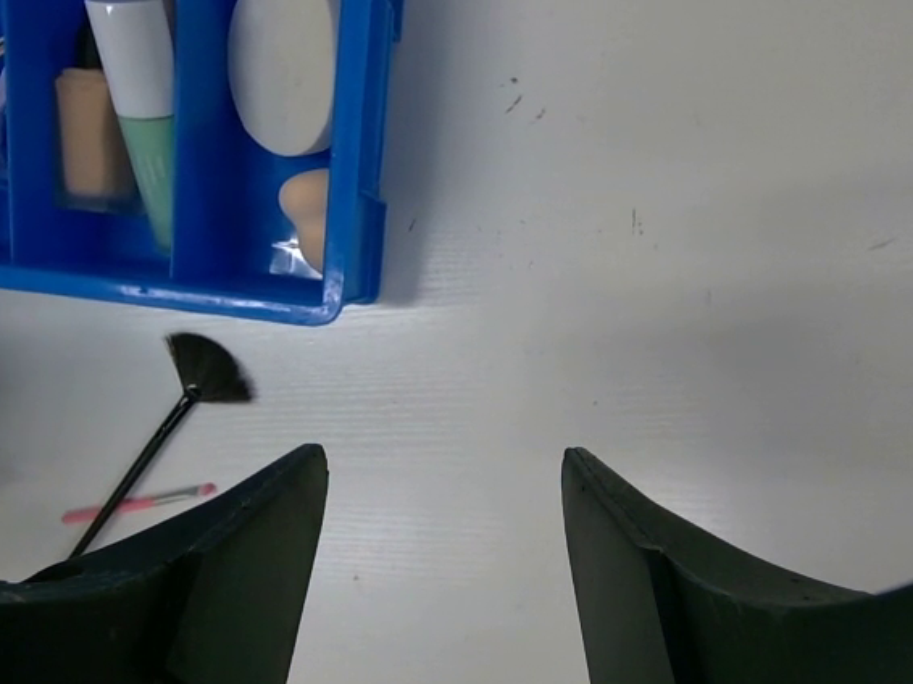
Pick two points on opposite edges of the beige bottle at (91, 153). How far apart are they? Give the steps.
Real size ~ 6.5 cm
Opposite edges: (71, 68), (103, 203)
Apparent size = sqrt((103 - 71)**2 + (203 - 68)**2) = 139 px
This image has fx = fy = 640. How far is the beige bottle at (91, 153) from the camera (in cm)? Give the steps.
Distance from the camera = focal length * real size / apparent size = 640 * 6.5 / 139 = 29.9 cm
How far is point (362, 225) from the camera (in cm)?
28.4
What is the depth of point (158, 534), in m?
0.090
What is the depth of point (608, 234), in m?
0.328
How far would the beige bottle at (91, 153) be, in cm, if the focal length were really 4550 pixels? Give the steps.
Distance from the camera = focal length * real size / apparent size = 4550 * 6.5 / 139 = 212.8 cm
